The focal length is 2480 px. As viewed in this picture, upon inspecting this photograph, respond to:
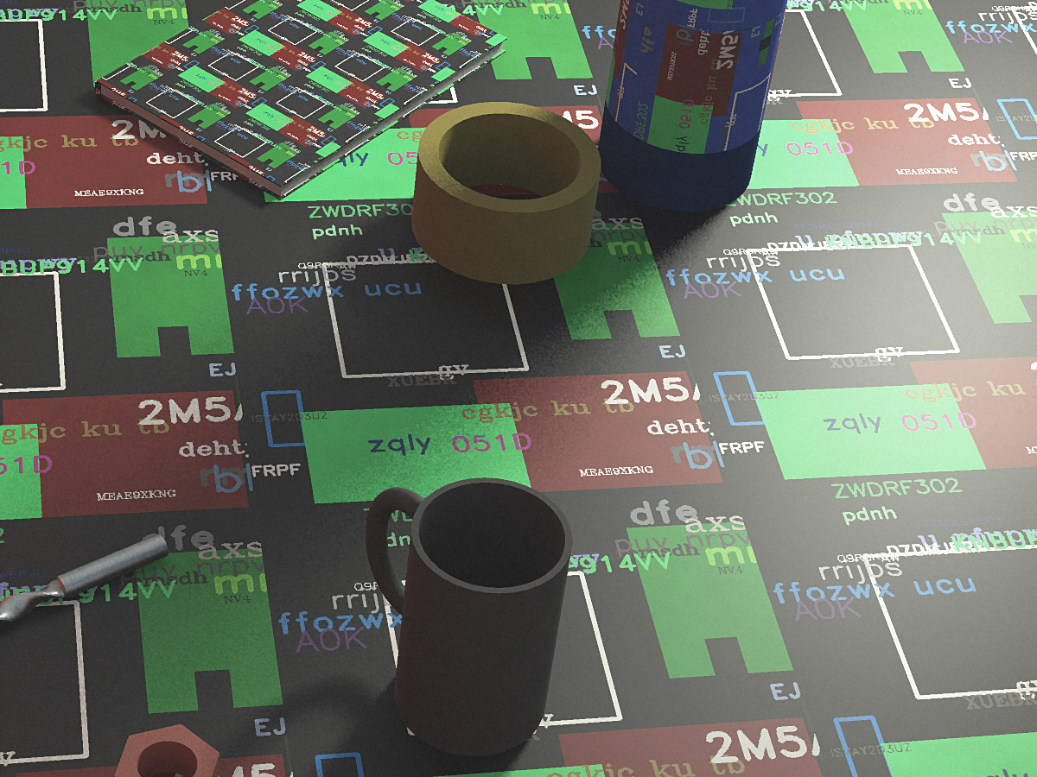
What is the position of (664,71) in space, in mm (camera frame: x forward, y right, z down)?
(1314, 77, -168)

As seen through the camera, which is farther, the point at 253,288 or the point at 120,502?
the point at 253,288

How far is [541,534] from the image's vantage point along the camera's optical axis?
105.4 cm

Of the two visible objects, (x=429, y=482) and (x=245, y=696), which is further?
(x=429, y=482)

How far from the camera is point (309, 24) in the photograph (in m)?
1.452

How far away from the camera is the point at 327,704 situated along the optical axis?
108.2 centimetres

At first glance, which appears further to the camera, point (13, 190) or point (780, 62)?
point (780, 62)

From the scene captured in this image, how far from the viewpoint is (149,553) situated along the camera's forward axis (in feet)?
3.692

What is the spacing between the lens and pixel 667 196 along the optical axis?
1.365 metres

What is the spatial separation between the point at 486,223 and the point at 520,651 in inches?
12.59

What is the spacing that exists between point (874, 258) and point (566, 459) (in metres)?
0.248

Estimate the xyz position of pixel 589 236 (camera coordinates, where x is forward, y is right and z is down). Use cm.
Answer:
(133.6, 3.8, -8.2)

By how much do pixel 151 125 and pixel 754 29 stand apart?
33.9cm

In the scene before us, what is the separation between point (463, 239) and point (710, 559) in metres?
0.233

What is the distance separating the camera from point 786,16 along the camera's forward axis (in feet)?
5.018

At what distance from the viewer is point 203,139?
1.359 m

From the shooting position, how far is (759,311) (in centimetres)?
131.3
